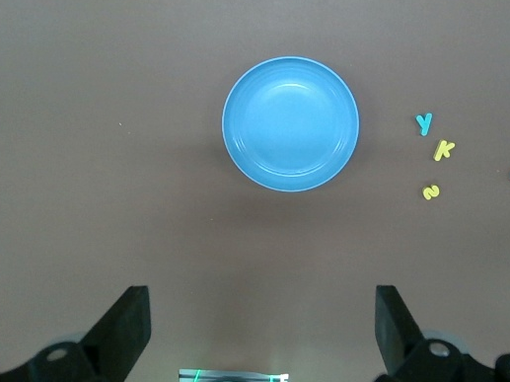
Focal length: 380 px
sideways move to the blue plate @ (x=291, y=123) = 1.4 centimetres to the right.
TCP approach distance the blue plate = 41.1 centimetres.
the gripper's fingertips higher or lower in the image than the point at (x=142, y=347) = Higher.
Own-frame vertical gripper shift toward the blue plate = Up.
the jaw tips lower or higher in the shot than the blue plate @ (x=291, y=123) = Lower.
